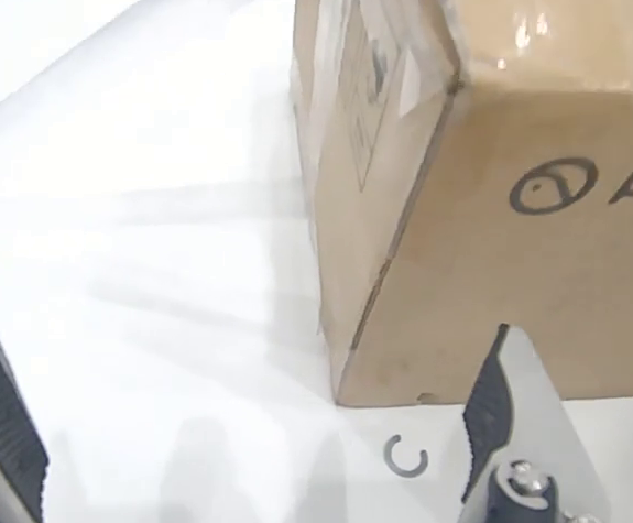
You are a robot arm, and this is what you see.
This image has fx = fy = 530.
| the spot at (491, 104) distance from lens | 106 mm |
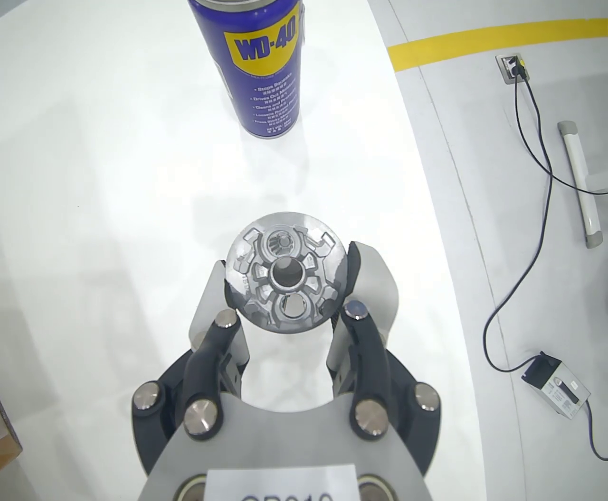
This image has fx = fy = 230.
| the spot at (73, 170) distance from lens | 163 mm |
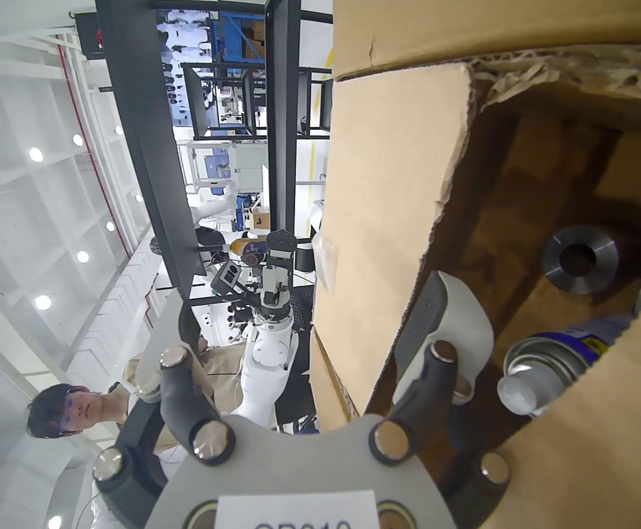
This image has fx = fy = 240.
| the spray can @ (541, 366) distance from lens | 97 mm |
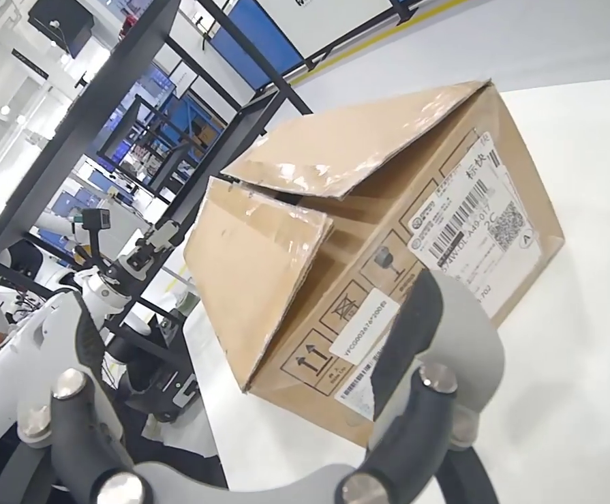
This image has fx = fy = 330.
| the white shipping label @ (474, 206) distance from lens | 230 mm |
